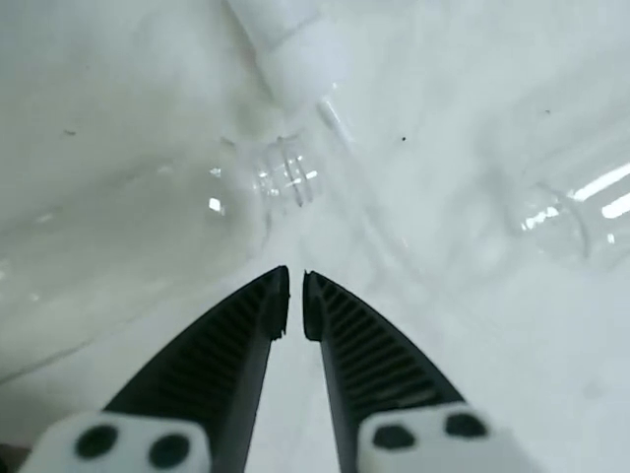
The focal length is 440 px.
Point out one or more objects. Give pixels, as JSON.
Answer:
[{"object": "clear bottle", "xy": [198, 218]}]

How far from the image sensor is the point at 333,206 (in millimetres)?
152

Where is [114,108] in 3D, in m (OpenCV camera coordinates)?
(-0.063, -0.038, 0.134)

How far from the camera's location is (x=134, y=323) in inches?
5.86

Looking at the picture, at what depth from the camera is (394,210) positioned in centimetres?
15.6

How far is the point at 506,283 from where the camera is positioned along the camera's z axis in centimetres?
17.2

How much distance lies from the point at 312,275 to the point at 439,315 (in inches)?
2.41

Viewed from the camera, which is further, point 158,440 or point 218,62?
point 218,62

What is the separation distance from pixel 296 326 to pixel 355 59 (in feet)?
0.305

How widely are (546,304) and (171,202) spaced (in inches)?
5.78

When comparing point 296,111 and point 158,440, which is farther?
point 296,111

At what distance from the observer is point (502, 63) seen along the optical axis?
5.97 inches

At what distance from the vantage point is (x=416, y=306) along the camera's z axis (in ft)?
0.548

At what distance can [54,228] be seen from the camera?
138 mm

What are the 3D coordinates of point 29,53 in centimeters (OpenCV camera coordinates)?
(-8.4, -5.3, 12.7)

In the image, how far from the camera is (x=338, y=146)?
147 mm

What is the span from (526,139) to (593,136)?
0.027m

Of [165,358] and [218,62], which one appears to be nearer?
[165,358]
